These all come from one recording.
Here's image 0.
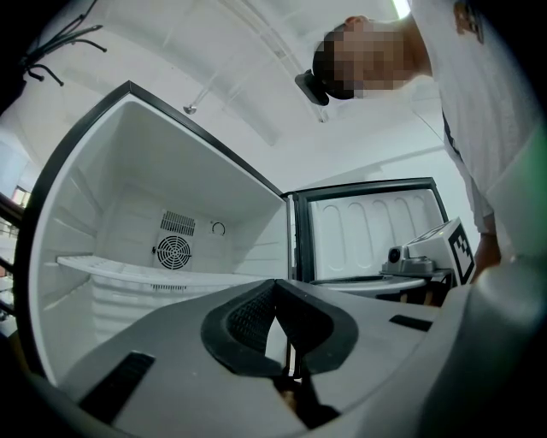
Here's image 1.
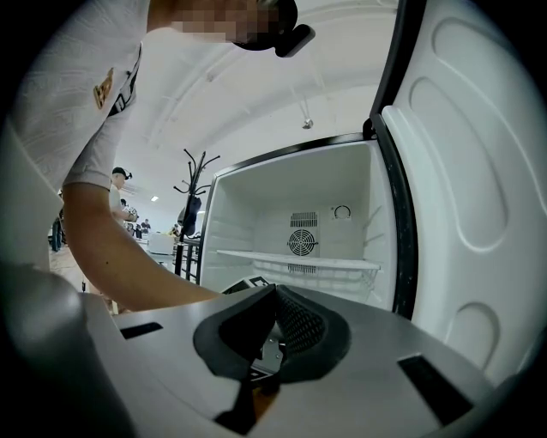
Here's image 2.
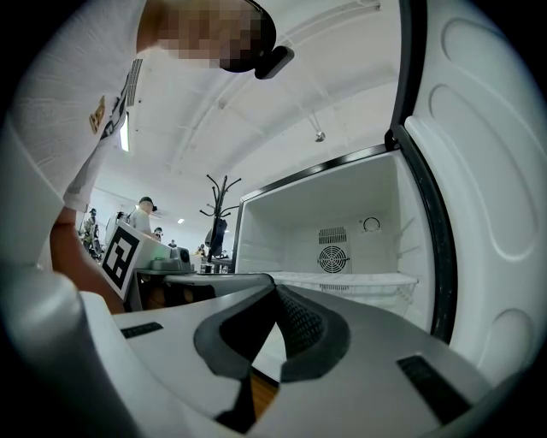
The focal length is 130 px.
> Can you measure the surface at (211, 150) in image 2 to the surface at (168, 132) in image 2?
Estimated: 49.1 in.
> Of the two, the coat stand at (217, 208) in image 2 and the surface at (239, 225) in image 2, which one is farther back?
The coat stand at (217, 208) in image 2 sits farther back.
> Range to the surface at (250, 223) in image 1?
Somewhere near 18.8 in.
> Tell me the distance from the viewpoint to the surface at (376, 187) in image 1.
The camera is 8.1 in from the surface at (376, 187) in image 1.
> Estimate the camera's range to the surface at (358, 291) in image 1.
Roughly 11.5 in from the viewpoint.
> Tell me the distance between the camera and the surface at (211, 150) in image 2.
It's roughly 121.6 in from the lens.
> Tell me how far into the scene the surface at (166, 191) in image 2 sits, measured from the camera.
The surface at (166, 191) in image 2 sits about 164.7 in away.
